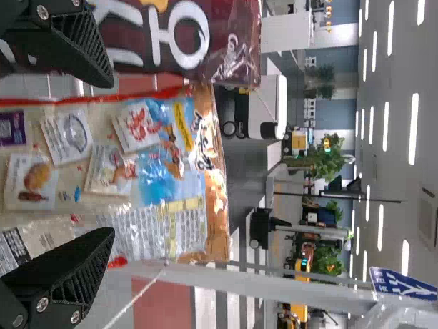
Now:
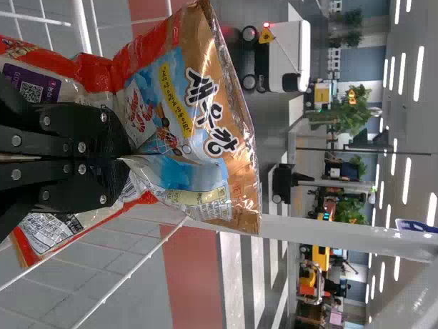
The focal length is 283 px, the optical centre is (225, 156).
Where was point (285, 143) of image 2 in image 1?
[263, 187]
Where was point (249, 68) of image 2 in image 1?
[229, 115]
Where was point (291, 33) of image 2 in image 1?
[269, 86]
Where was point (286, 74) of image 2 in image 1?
[264, 122]
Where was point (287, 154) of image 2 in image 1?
[265, 198]
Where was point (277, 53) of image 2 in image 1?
[256, 103]
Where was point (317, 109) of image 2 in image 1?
[294, 155]
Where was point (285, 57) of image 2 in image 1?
[263, 107]
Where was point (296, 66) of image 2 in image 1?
[273, 115]
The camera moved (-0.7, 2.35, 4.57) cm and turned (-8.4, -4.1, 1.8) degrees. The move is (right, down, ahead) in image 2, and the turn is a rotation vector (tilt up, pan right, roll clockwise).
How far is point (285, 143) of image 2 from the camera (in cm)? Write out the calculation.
Same point in image 1: (263, 187)
Lens distortion: small
With the camera's turn undone = (263, 187) rotated by (8.4, 4.1, -1.8) degrees = (284, 144)
Parallax in x = 284 - 285 = -1 px, too small to triangulate
Depth ≈ 569.1 cm
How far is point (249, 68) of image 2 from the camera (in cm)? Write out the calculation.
Same point in image 1: (229, 115)
Lens distortion: small
With the camera's turn undone = (229, 115) rotated by (8.4, 4.1, -1.8) degrees = (248, 71)
Parallax in y = 71 - 68 = 3 px, too small to triangulate
Depth ≈ 348.8 cm
